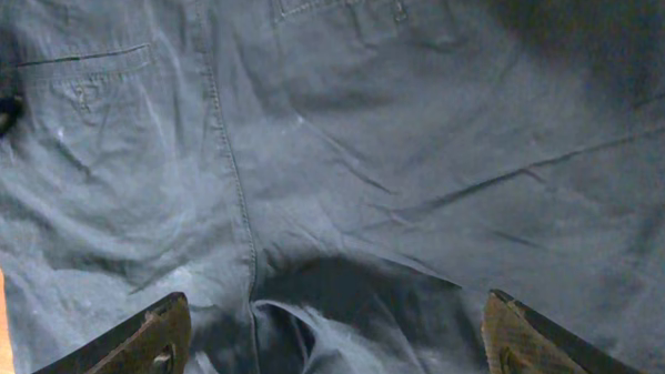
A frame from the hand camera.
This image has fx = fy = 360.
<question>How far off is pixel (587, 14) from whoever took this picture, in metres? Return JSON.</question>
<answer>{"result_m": 0.196}</answer>
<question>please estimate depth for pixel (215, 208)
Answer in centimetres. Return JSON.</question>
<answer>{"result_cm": 26.9}</answer>
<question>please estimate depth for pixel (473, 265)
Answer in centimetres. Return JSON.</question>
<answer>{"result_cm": 23.1}</answer>
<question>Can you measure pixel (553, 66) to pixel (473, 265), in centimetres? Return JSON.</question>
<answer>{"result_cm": 12.8}</answer>
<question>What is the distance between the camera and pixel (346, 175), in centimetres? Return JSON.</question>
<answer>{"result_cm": 24.2}</answer>
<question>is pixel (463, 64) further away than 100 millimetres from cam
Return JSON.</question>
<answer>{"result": true}</answer>
